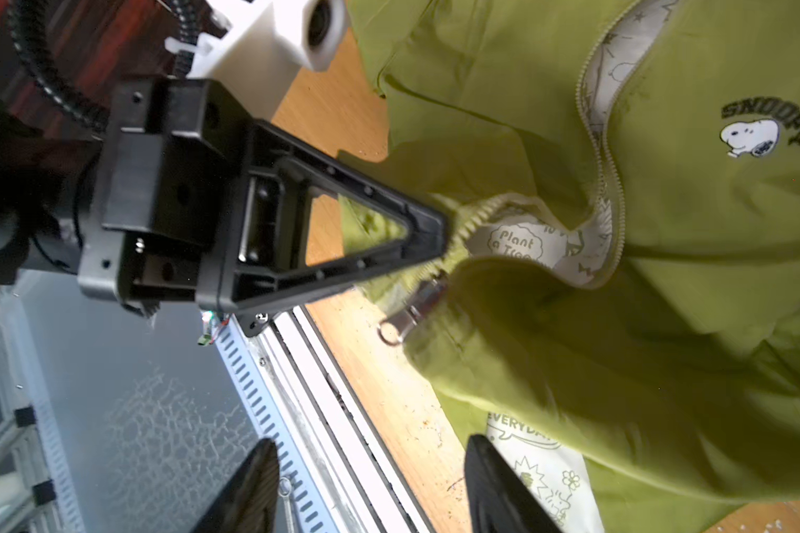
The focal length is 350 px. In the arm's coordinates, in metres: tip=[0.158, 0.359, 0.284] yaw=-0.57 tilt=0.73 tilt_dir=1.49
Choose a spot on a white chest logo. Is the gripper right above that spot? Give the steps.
White chest logo: pixel (753, 138)
Where the gripper would land: (470, 355)
Offset right in the picture: about 0.211 m
Offset up in the picture: about 0.156 m
Picture right, in the arm's axes = (cos(yaw), sin(yaw)) = (cos(-0.57), sin(-0.57)) = (0.842, -0.540)
Picture up, in the arm's axes = (-sin(yaw), cos(yaw)) = (0.540, 0.842)
Move = offset right * picture right + offset up * picture up = 0.211 * (0.842, -0.540) + 0.156 * (0.540, 0.842) = (0.262, 0.017) m
Goal = tip + move = (0.158, 0.359) + (0.262, 0.017) = (0.420, 0.376) m
Distance to move = sqrt(0.262^2 + 0.017^2) = 0.263 m
Lined up (within 0.02 m)? 0.263 >= 0.02, so no
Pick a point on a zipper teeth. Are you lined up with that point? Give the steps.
Zipper teeth: pixel (603, 149)
Where the gripper would land: (470, 355)
Offset right in the picture: about 0.122 m
Offset up in the picture: about 0.170 m
Picture right, in the arm's axes = (cos(yaw), sin(yaw)) = (cos(-0.57), sin(-0.57)) = (0.842, -0.540)
Picture up, in the arm's axes = (-sin(yaw), cos(yaw)) = (0.540, 0.842)
Move = offset right * picture right + offset up * picture up = 0.122 * (0.842, -0.540) + 0.170 * (0.540, 0.842) = (0.195, 0.077) m
Goal = tip + move = (0.158, 0.359) + (0.195, 0.077) = (0.353, 0.436) m
Distance to move = sqrt(0.195^2 + 0.077^2) = 0.210 m
Lined up (within 0.02 m)? 0.210 >= 0.02, so no
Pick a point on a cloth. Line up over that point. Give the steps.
Cloth: pixel (679, 364)
Where the gripper would land: (470, 355)
Offset right in the picture: about 0.159 m
Offset up in the picture: about 0.000 m
Picture right, in the arm's axes = (cos(yaw), sin(yaw)) = (cos(-0.57), sin(-0.57)) = (0.842, -0.540)
Picture up, in the arm's axes = (-sin(yaw), cos(yaw)) = (0.540, 0.842)
Move = offset right * picture right + offset up * picture up = 0.159 * (0.842, -0.540) + 0.000 * (0.540, 0.842) = (0.134, -0.086) m
Goal = tip + move = (0.158, 0.359) + (0.134, -0.086) = (0.292, 0.273) m
Distance to move = sqrt(0.134^2 + (-0.086)^2) = 0.159 m
Lined up already (within 0.02 m)? 0.159 >= 0.02, so no
